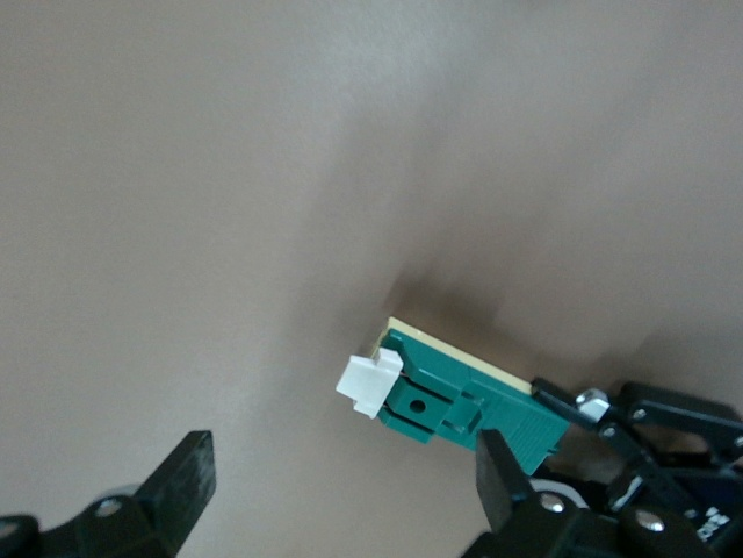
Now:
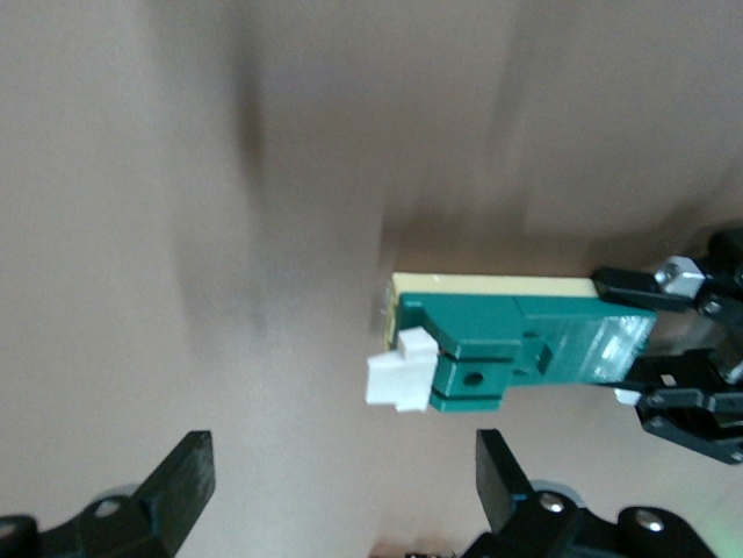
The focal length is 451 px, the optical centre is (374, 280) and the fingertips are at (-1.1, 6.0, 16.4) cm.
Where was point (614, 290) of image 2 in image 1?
[543, 393]
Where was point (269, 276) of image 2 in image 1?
[306, 280]
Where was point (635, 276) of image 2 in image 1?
[563, 393]
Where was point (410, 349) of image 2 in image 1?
[383, 359]
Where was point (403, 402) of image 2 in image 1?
[361, 403]
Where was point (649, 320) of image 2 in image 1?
[562, 427]
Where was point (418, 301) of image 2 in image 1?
[400, 337]
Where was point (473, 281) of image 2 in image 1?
[444, 346]
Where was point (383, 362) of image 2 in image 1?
[361, 361]
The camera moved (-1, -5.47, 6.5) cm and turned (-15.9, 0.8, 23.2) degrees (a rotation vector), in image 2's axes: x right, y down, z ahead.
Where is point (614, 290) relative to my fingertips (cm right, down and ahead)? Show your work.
In image 1: (543, 393)
Lens distortion: small
With the camera's turn undone = (543, 393) rotated by (15.9, -0.8, -23.2) degrees = (540, 196)
Parallax in y = 196 − 290 = -94 px
Pixels from centre = 196 − 280 = -84 px
Depth = (focal length × move down − pixels from centre × move ahead) / parallax = (451 × (-5.47) − (-84) × 6.5) / (-94) = (-2466.97 − (-546)) / (-94) = -1920.97 / (-94) = 20.4 cm
Right of the camera ≈ 11.0 cm
Down from the camera ≈ 0.4 cm
Offset = (right, down, depth) − fingertips = (11.0, 0.4, 20.4) − (-1.1, 6.0, 16.4) = (12.1, -5.6, 4.0) cm
Would closing now pinch that exact spot? no
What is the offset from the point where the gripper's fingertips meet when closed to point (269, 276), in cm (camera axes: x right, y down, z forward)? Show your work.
In image 1: (306, 280)
Lens distortion: small
With the camera's turn undone = (306, 280) rotated by (15.9, -0.8, -23.2) degrees = (278, 185)
Parallax in y = 185 − 276 = -91 px
Pixels from centre = 185 − 280 = -95 px
Depth = (focal length × move down − pixels from centre × move ahead) / parallax = (451 × (-5.47) − (-95) × 6.5) / (-91) = (-2466.97 − (-617.5)) / (-91) = -1849.47 / (-91) = 20.3 cm
Right of the camera = (x − centre x) × depth / focal length = (269 − 374) × 20.3 / 451 = -4.7 cm
Down from the camera = (y − centre y) × depth / focal length = (276 − 280) × 20.3 / 451 = -0.2 cm
Offset = (right, down, depth) − fingertips = (-4.7, -0.2, 20.3) − (-1.1, 6.0, 16.4) = (-3.6, -6.2, 3.9) cm
Would closing now pinch that exact spot? no
